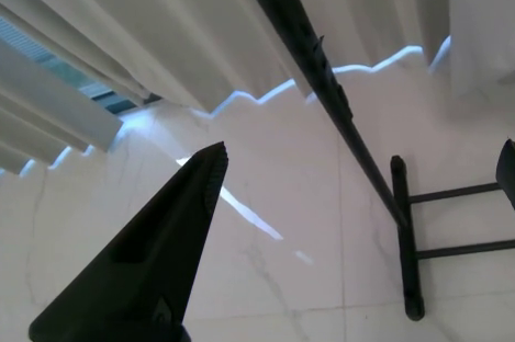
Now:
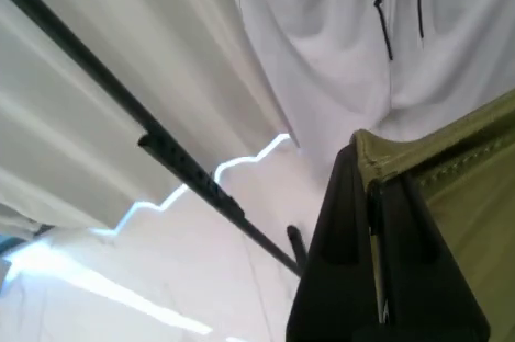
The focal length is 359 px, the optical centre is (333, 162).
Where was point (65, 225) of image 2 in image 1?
[170, 99]
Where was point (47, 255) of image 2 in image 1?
[151, 125]
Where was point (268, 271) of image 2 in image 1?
[358, 200]
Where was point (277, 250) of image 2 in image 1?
[379, 178]
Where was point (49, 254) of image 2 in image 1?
[153, 124]
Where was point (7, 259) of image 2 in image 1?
[121, 119]
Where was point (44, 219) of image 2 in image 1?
[152, 88]
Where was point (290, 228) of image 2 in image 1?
[395, 159]
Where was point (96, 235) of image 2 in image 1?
[193, 115]
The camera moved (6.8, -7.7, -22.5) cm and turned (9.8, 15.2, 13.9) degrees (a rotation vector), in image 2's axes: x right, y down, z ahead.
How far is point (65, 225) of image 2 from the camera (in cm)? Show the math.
Same point in image 1: (170, 99)
Lens distortion: small
Without the rotation = (170, 99) rotated by (-9.8, -15.2, -13.9) degrees = (33, 216)
Disparity in x = 33 - 65 = -32 px
Pixels from centre = 33 - 333 = -300 px
Depth = (focal length * move right - pixels from centre * move ahead) / disparity = (359 * 6.8 - (-300) * (-22.5)) / (-32) = (2441.2 - 6750) / (-32) = -4308.8 / (-32) = 134.7 cm
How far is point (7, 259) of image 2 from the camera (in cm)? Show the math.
Same point in image 1: (121, 119)
Lens distortion: too large to triangulate
Estimated depth ~ 143.6 cm
